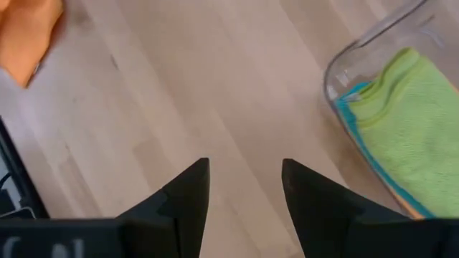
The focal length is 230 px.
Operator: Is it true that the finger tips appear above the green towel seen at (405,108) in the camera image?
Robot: no
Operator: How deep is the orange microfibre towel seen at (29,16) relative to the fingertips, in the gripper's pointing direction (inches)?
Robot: 11.8
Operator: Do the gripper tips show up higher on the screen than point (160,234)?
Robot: yes
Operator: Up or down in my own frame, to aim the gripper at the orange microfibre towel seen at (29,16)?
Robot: up
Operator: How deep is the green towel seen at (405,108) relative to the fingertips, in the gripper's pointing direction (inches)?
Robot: 3.7
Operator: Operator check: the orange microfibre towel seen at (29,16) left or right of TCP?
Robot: left
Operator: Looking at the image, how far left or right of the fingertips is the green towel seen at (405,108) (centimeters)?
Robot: right by 13.9
